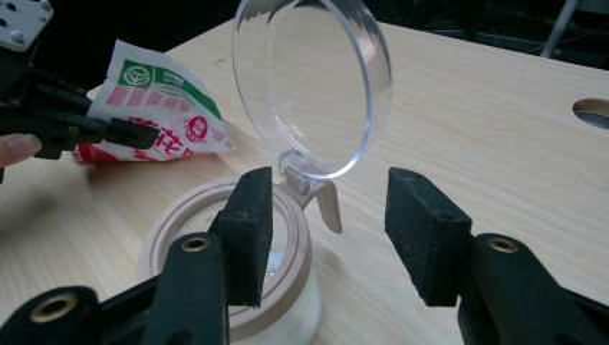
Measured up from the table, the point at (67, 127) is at 3.6 in.
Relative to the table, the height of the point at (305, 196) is 3.5 in.
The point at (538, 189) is 0.0 in above the table.
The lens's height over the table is 8.5 in.
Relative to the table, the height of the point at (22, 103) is 4.4 in.
